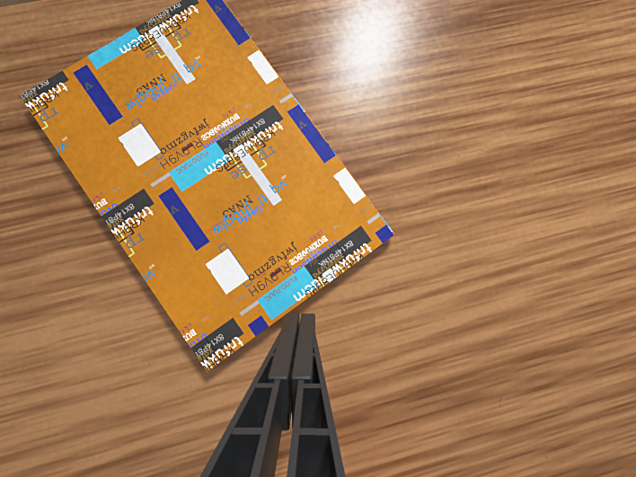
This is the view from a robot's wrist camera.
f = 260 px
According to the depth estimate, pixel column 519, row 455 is 19.7 cm from the camera.
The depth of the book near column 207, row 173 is 19.5 cm.
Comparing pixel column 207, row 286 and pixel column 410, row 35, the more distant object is pixel column 410, row 35.
